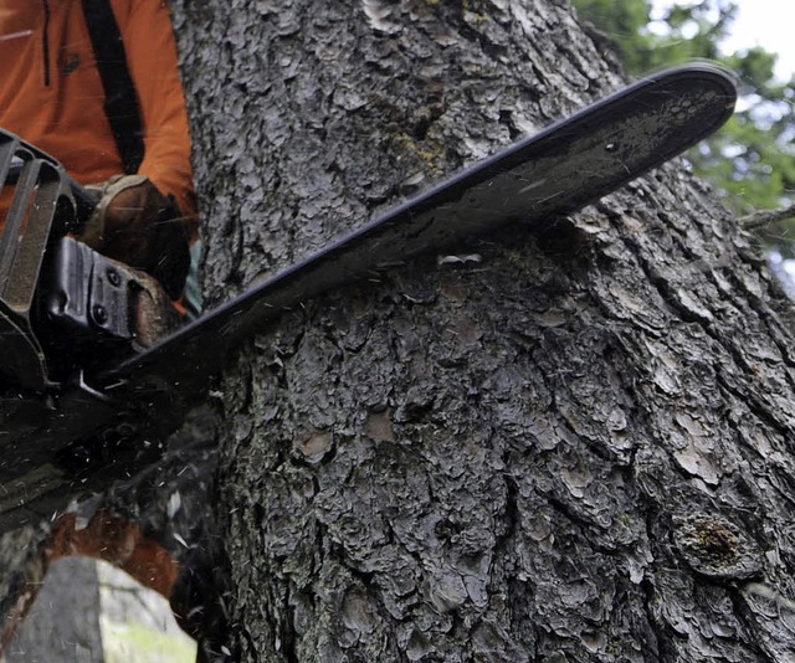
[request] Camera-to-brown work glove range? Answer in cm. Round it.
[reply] 111 centimetres
